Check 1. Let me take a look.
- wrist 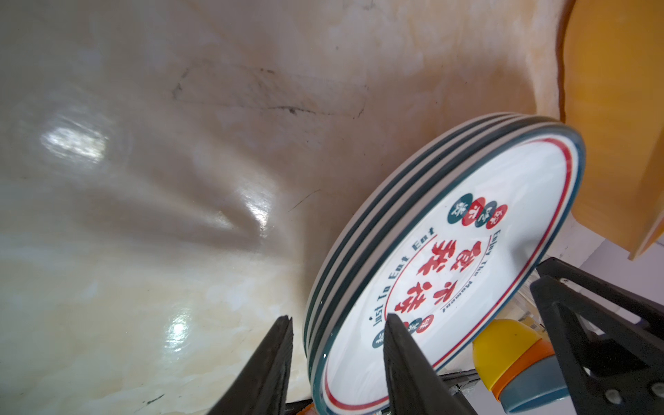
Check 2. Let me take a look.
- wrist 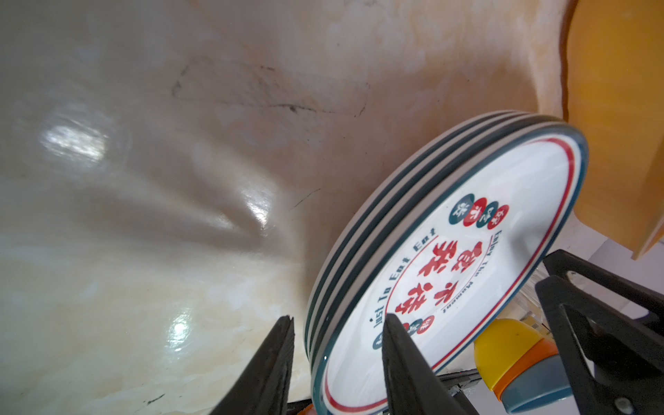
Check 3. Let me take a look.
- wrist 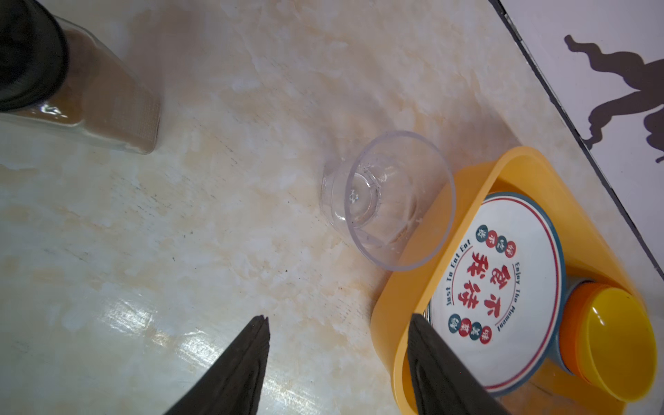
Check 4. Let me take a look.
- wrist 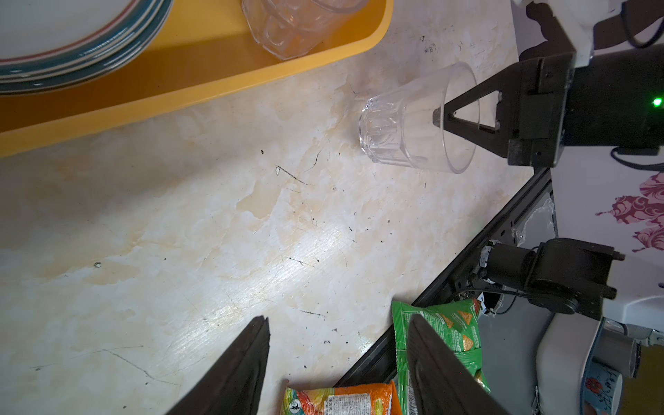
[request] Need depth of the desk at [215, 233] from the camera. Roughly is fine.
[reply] 20cm
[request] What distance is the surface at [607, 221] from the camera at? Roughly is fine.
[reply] 51cm
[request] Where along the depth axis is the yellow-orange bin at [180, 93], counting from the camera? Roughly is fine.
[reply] 12cm
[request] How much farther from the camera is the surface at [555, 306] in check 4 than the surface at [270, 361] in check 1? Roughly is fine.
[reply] 24cm
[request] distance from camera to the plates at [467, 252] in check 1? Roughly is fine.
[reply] 16cm
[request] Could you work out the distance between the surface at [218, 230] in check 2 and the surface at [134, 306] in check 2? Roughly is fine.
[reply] 5cm
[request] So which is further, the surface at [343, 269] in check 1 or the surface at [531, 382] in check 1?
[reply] The surface at [531, 382] in check 1
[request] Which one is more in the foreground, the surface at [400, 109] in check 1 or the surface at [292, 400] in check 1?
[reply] The surface at [400, 109] in check 1
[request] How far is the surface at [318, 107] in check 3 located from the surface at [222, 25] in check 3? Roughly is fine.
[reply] 10cm
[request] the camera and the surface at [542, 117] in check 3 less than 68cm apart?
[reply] Yes
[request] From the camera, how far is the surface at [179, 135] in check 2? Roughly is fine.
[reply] 7cm
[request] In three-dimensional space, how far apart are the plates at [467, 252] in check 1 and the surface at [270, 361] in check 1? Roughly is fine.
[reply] 15cm
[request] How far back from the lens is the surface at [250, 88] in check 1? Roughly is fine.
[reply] 8cm
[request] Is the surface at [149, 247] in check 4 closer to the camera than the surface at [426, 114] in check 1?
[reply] No
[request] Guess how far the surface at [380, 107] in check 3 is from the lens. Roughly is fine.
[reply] 24cm
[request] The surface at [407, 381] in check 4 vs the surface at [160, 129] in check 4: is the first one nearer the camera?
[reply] No
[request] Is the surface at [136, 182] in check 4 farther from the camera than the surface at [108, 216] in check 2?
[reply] Yes
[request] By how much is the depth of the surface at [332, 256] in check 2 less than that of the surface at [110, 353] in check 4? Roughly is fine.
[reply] 7cm
